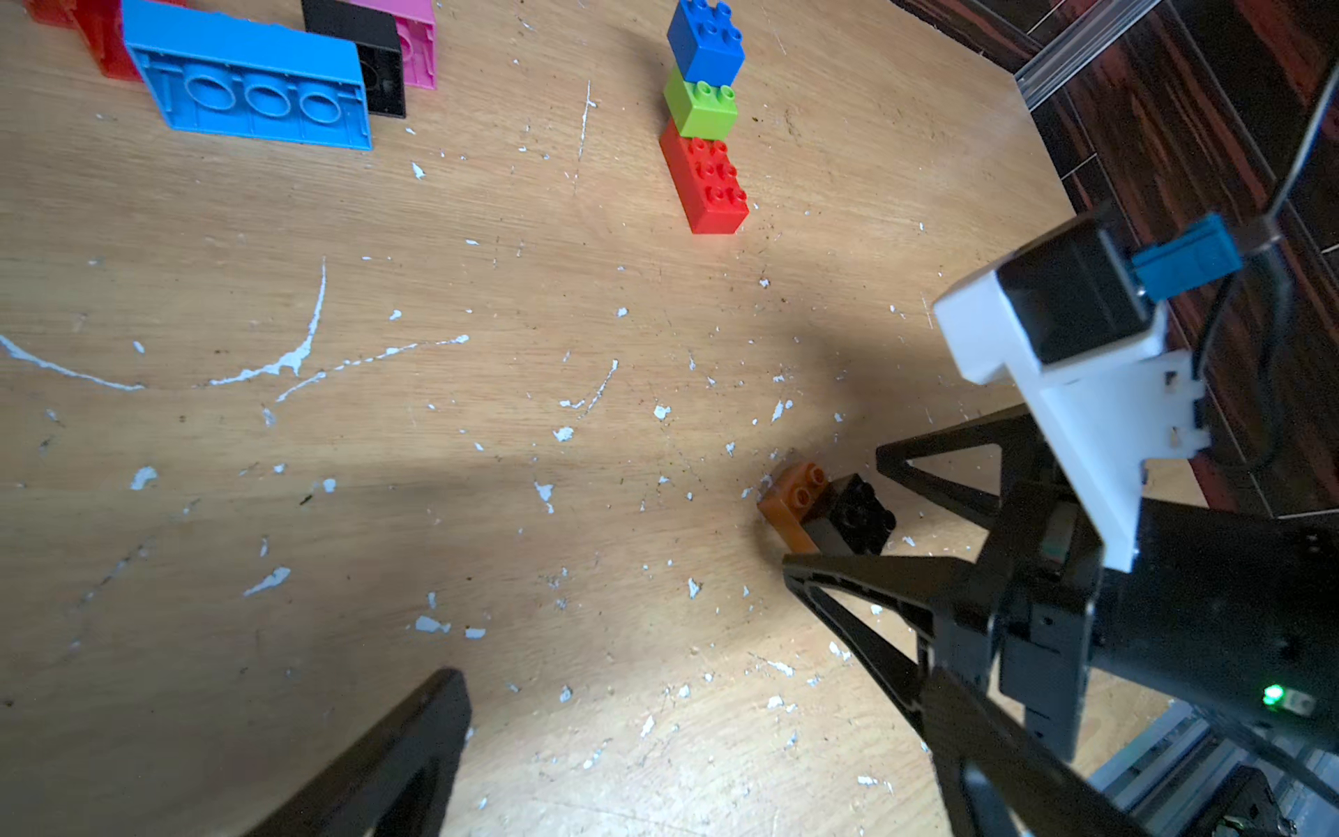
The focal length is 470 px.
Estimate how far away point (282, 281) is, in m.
0.177
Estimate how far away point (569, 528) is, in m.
0.197
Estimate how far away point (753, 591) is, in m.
0.227
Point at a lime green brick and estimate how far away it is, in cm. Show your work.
Pixel: (704, 111)
Edge pixels: (664, 95), (734, 122)
Span in the image = sqrt((734 - 664)^2 + (122 - 95)^2) = 75 px
Real span ≈ 4.3 cm
Depth = focal length * real span / span in the image = 470 * 4.3 / 75 = 26.9 cm
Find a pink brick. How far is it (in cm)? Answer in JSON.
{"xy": [415, 39], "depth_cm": 21.0}
